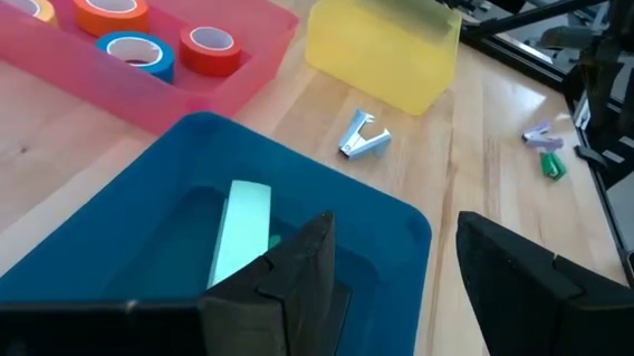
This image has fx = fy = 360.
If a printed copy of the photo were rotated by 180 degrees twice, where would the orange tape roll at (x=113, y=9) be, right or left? left
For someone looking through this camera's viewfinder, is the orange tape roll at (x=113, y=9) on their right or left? left
